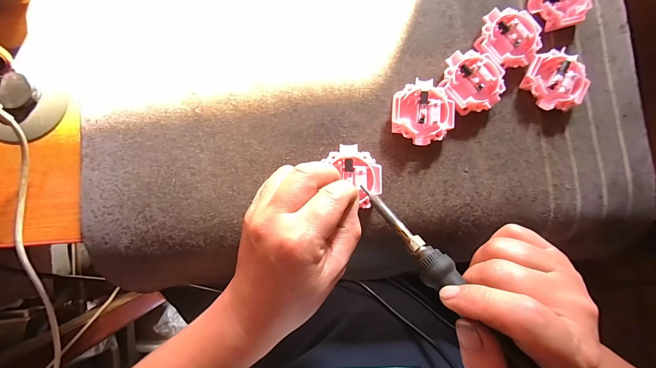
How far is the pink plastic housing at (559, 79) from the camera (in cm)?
27.3
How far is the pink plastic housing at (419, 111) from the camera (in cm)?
26.4
